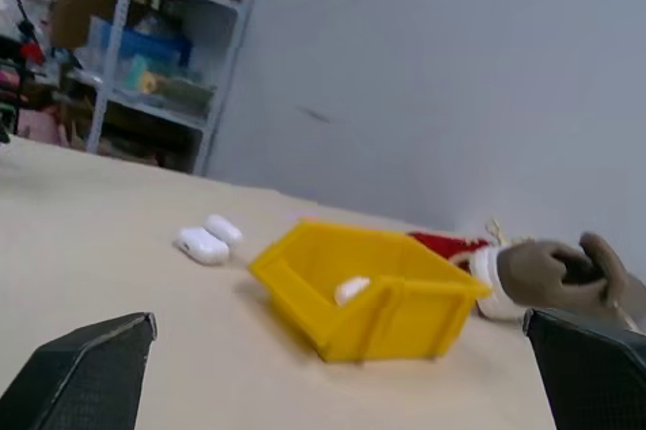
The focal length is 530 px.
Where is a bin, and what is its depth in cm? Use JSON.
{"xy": [358, 316], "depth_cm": 41.4}
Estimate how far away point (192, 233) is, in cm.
55.1
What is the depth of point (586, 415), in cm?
7.9
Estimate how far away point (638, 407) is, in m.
0.068
